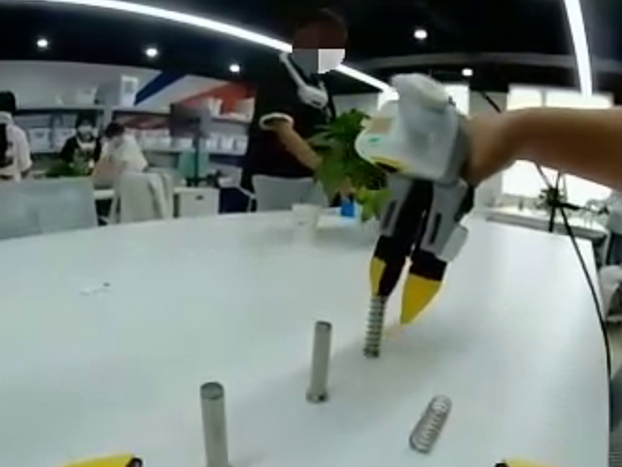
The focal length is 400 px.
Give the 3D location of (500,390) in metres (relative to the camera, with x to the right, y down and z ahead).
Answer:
(0.156, 0.126, 0.283)

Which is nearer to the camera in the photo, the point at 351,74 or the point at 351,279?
the point at 351,279

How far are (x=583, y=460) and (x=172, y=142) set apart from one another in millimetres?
5115

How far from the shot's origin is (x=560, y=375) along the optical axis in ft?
1.00

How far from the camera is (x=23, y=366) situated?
0.873 ft

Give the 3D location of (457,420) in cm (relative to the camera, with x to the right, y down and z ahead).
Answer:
(10.2, 12.9, 24.3)

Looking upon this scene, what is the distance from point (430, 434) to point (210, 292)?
0.36m

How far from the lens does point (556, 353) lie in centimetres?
35.6

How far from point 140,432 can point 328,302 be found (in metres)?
0.32

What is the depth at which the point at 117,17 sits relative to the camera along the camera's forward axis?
3.76 meters

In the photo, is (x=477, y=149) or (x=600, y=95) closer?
(x=477, y=149)

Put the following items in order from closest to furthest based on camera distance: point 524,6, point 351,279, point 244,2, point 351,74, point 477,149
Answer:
point 477,149
point 351,279
point 524,6
point 244,2
point 351,74

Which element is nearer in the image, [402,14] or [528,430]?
[528,430]

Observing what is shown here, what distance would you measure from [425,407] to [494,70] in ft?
17.24

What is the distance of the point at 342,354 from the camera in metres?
0.34

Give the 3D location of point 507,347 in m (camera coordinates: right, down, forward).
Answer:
(0.208, 0.116, 0.371)

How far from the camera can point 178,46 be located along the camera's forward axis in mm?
4691

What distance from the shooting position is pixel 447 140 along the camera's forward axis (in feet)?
0.93

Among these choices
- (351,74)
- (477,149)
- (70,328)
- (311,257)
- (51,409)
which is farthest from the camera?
(351,74)

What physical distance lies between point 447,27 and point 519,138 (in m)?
4.37

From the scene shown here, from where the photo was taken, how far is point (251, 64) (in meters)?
5.24

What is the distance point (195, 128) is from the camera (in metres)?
4.84

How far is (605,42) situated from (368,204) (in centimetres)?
398.3
